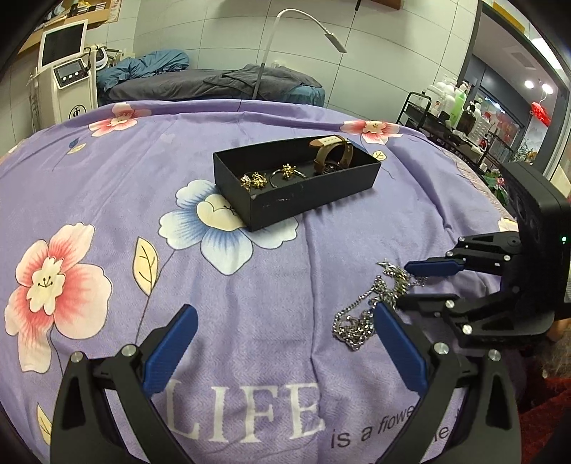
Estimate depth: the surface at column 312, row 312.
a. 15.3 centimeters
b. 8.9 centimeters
a
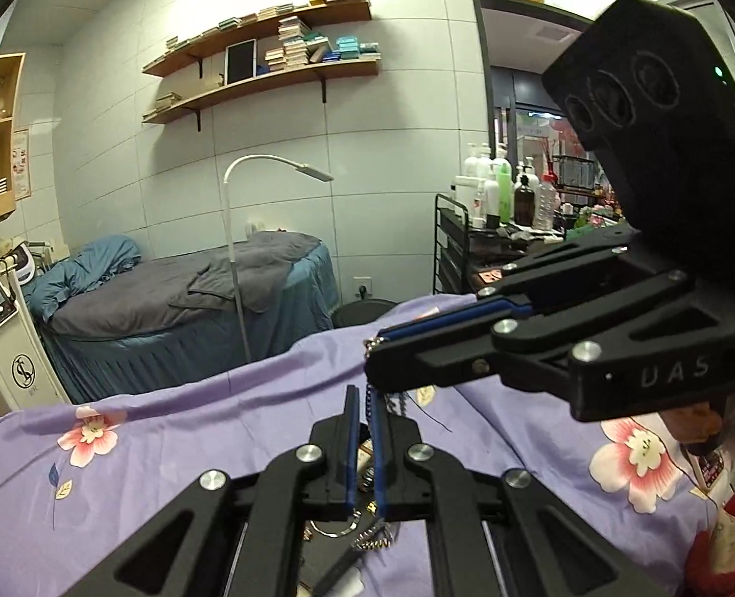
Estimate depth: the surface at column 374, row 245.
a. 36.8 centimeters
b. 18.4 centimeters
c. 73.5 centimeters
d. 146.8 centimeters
d
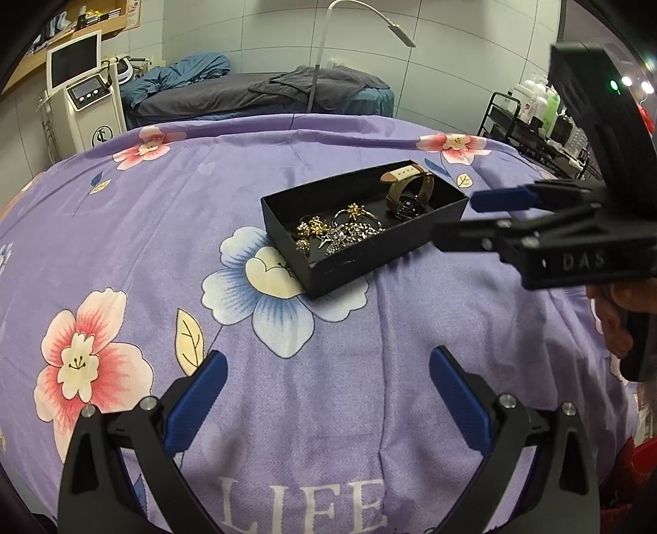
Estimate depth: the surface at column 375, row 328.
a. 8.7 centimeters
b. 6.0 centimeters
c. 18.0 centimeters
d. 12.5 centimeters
c
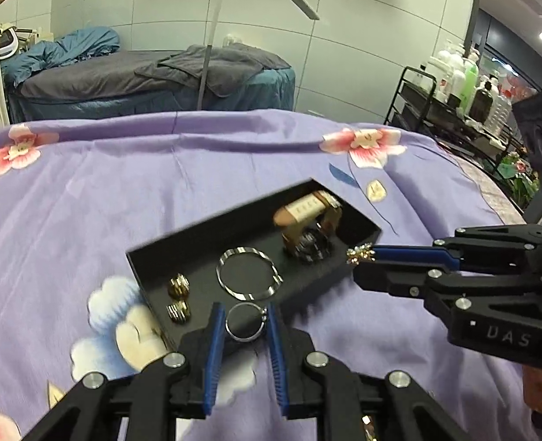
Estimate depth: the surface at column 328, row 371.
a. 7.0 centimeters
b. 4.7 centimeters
a
